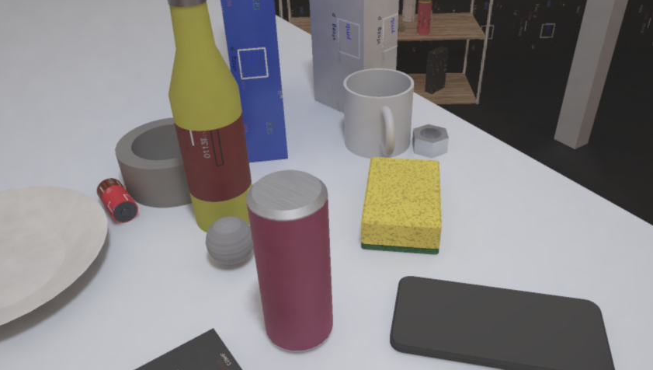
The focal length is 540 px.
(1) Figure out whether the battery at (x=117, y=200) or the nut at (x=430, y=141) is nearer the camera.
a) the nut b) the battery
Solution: b)
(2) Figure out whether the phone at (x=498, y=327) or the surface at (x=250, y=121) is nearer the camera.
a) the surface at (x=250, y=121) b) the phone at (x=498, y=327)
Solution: b)
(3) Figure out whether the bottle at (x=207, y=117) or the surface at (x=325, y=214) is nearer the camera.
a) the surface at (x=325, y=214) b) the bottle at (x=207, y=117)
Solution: a)
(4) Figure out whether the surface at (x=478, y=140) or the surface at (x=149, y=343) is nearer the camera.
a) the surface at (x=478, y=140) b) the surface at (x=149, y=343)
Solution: b)
